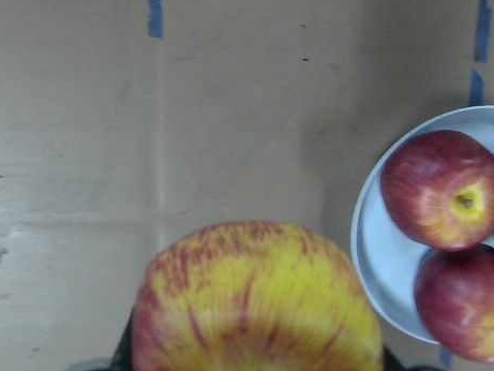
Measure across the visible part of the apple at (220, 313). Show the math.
Real span ≈ 5.9 cm
Edge pixels: (133, 313), (374, 313)
Apparent span = 374 - 133 = 241 px
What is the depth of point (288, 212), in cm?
37.1
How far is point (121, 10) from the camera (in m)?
0.344
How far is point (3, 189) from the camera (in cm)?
36.5
